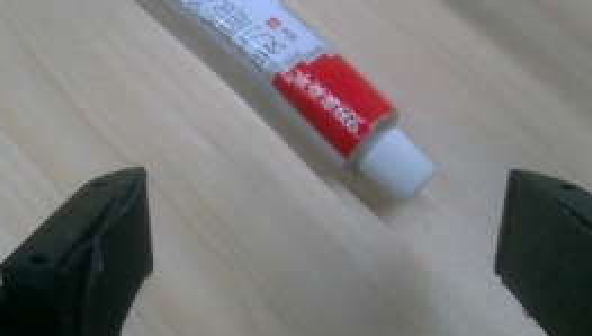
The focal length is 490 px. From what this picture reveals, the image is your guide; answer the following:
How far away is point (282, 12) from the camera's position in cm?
13.9

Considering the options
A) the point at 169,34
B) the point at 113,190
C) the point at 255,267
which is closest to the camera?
the point at 113,190

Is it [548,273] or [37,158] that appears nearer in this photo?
[548,273]

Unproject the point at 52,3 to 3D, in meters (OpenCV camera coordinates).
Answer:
(-0.080, -0.054, 0.157)

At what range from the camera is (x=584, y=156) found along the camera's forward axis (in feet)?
0.479

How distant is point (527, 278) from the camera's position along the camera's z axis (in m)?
0.090

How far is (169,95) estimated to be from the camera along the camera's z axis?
0.148m

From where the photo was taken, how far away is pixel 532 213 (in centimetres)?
8.9

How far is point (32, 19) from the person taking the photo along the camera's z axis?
0.155 m

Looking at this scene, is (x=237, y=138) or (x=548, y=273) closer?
(x=548, y=273)

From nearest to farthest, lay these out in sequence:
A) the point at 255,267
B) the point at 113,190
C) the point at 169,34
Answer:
the point at 113,190 → the point at 255,267 → the point at 169,34

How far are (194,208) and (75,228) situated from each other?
0.068 m

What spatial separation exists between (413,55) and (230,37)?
2.29 inches

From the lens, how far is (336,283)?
0.133 metres

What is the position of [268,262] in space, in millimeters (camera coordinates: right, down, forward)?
(-8, 26, 134)

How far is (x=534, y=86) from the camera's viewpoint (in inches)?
5.99

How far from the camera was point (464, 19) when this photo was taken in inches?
6.23

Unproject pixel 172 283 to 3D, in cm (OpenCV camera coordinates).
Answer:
(-3.4, 3.1, 13.2)

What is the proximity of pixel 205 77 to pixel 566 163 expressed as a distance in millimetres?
110

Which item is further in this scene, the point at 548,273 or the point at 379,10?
the point at 379,10

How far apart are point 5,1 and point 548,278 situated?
0.567 ft

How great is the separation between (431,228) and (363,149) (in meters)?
0.033

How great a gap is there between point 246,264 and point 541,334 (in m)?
0.080
